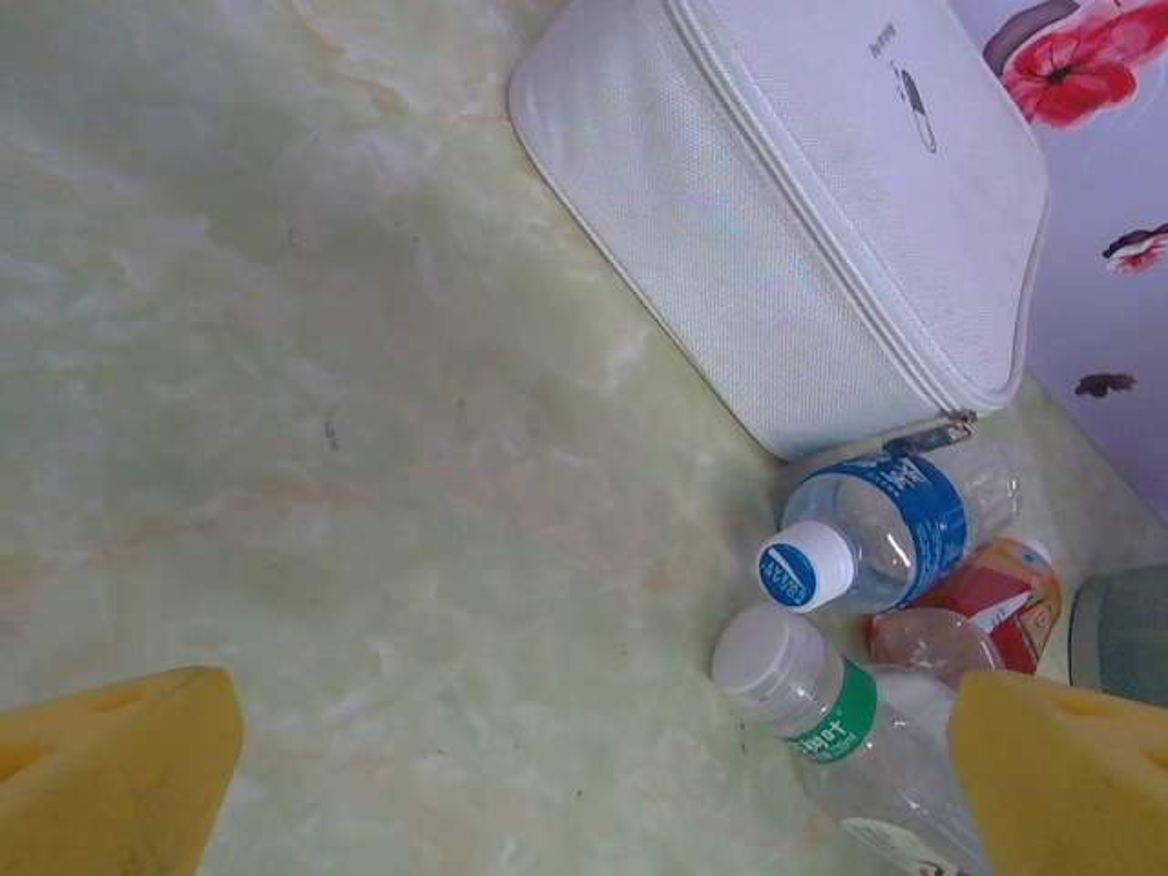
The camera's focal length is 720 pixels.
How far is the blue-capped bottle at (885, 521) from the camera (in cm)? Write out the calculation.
Real size ≈ 6.0 cm
Edges: (875, 455), (900, 607)
Size in pixels = sqrt((900 - 875)^2 + (607 - 455)^2) = 154 px
Depth = focal length * real size / size in pixels = 720 * 6.0 / 154 = 28.1 cm
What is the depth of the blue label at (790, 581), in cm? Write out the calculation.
Real size ≈ 2.4 cm
Edges: (772, 545), (802, 604)
Size in pixels = sqrt((802 - 772)^2 + (604 - 545)^2) = 66 px
Depth = focal length * real size / size in pixels = 720 * 2.4 / 66 = 26.2 cm
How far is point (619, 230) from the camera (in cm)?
28.6
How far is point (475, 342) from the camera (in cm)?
24.9
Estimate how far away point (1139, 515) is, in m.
0.640
